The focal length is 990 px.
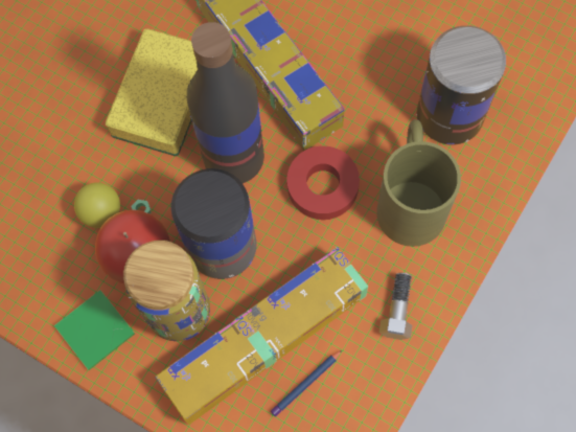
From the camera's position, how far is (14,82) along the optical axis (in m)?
0.996

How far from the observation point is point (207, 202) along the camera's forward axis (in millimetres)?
820

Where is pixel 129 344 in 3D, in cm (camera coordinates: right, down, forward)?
(-14.7, 11.9, 90.6)

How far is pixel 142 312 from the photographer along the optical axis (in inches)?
31.84

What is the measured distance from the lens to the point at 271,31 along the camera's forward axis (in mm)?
961

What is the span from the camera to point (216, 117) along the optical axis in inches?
32.13

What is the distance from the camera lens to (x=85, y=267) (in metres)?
0.931

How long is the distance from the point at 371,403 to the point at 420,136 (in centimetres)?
24.3

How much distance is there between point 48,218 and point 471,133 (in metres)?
0.414

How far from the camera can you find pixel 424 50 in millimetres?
997

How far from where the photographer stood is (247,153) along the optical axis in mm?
894

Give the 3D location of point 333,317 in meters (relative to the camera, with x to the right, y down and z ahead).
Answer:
(0.042, 0.093, 0.899)

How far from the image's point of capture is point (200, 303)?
0.844 meters

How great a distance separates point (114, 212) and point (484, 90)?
1.162 feet

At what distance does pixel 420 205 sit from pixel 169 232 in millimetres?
241

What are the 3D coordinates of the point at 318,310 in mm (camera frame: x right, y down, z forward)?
(27, 83, 873)

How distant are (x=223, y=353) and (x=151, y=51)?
0.310m

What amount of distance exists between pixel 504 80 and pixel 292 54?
0.215 metres
